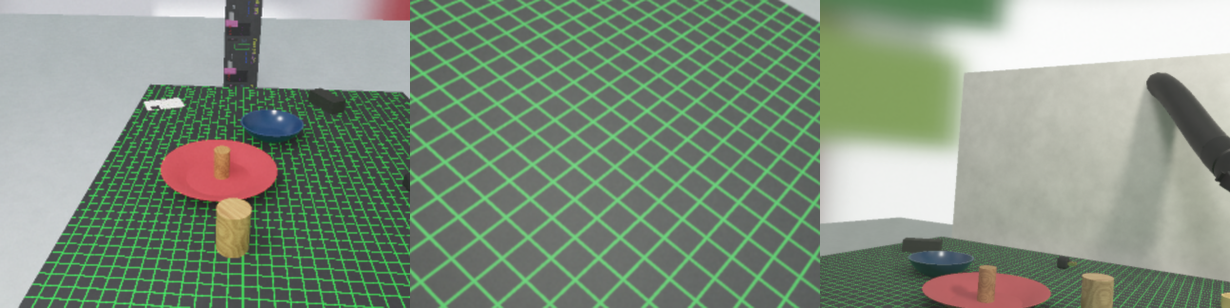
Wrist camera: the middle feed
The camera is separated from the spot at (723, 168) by 33.9 centimetres.
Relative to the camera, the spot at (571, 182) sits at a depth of 31.8 centimetres.
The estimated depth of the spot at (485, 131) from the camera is 33.5 centimetres.
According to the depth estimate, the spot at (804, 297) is 28.7 centimetres from the camera.
